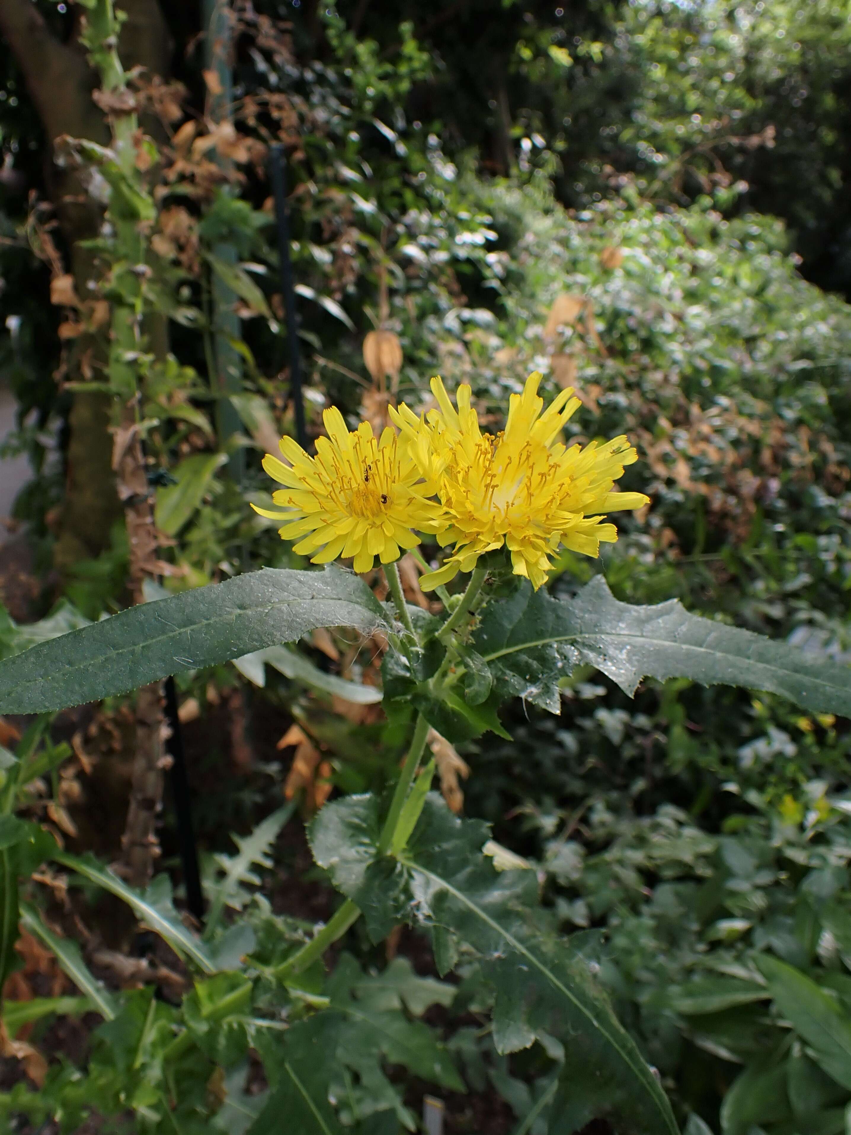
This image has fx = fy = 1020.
camera proximity the green leaf located at [145, 907] vs the green flower stem located at [382, 845]:
The green flower stem.
